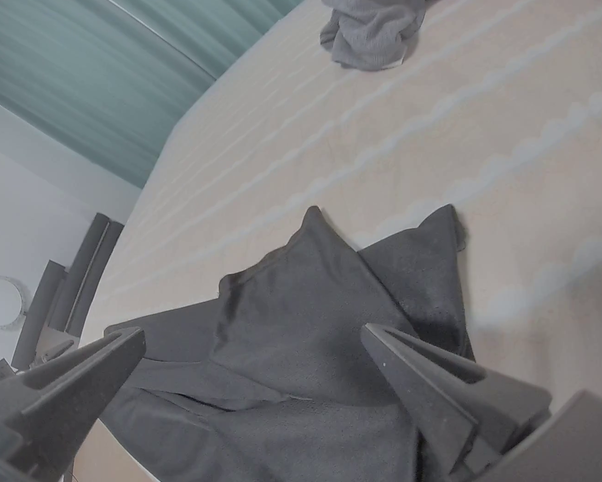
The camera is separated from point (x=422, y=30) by 225 mm.
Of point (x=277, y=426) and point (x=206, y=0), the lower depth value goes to point (x=277, y=426).
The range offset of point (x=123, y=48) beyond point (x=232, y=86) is 278 mm.
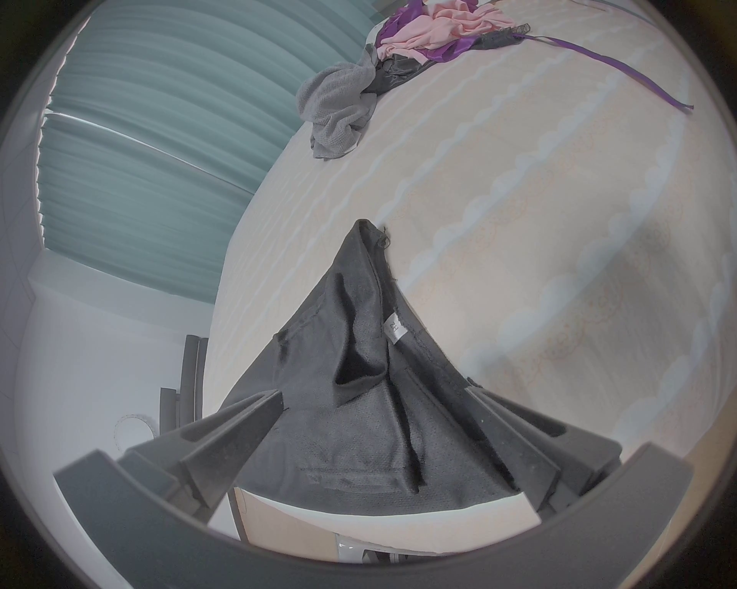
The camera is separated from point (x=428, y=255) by 142 mm.
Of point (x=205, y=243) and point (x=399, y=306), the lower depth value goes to point (x=399, y=306).
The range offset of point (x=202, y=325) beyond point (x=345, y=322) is 1882 mm.
